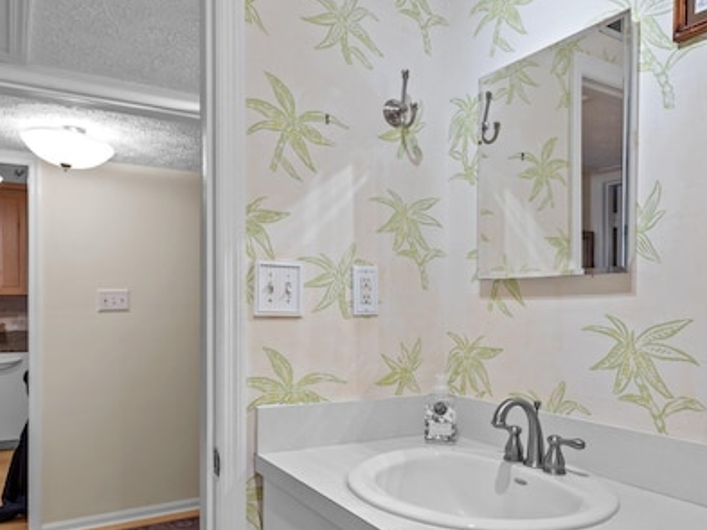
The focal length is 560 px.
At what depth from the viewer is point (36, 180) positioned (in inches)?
121

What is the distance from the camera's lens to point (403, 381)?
4.82 ft

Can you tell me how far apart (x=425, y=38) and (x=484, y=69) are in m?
0.20

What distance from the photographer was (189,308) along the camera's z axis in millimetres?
3501

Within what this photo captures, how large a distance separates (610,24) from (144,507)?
333 centimetres

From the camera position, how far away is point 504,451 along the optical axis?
47.8 inches

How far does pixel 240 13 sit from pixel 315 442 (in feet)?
3.28

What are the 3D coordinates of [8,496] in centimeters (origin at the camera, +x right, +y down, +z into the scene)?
(-202, 136, 314)

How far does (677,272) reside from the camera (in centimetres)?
105

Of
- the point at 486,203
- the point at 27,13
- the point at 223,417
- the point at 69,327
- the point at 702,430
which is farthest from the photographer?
the point at 69,327

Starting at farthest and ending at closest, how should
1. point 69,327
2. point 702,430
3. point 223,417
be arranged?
point 69,327, point 223,417, point 702,430

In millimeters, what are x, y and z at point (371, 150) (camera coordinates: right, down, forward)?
(44, -289, 1458)

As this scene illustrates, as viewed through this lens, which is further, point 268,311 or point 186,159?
point 186,159

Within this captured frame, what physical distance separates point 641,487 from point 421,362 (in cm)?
60

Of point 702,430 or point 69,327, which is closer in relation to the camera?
point 702,430

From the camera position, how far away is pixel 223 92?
1.27m

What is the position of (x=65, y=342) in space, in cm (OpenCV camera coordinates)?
(-162, 44, 308)

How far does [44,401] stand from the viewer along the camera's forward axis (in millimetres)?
2996

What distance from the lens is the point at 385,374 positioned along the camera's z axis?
144 cm

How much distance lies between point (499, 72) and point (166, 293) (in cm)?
259

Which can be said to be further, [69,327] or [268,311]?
[69,327]

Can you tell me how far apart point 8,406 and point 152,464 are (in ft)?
6.99

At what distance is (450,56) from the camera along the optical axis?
1586 mm
